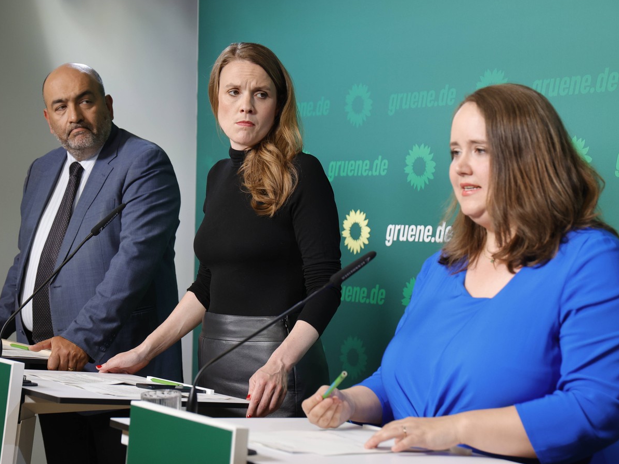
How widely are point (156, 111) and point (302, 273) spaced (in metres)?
2.66

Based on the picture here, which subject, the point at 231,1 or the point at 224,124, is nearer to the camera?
the point at 224,124

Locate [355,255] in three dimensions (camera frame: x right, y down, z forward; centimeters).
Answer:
(21, 11, 337)

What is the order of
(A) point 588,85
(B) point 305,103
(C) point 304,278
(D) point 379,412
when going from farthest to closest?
(B) point 305,103
(A) point 588,85
(C) point 304,278
(D) point 379,412

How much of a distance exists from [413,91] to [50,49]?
2.24m

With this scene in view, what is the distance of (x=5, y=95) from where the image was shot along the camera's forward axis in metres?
4.08

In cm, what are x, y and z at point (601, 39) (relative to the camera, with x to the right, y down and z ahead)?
(100, -66, 253)

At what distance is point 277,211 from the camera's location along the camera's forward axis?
84.0 inches

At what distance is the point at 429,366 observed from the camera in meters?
1.50

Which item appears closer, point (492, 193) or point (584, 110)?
point (492, 193)

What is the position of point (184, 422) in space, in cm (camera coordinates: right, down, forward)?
(-20, 30, 117)

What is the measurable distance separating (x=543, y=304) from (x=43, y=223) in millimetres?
2213

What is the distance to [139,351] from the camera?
2281mm

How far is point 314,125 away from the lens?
364cm

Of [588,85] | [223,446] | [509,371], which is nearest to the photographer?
[223,446]

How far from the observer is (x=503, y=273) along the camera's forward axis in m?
1.51

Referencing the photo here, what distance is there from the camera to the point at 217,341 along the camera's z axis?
84.1 inches

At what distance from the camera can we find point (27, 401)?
179 centimetres

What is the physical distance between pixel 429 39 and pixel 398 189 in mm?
645

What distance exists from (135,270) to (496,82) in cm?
153

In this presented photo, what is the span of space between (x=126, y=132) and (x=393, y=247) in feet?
4.03

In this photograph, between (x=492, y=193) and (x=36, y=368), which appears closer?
(x=492, y=193)

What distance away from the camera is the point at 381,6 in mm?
3332
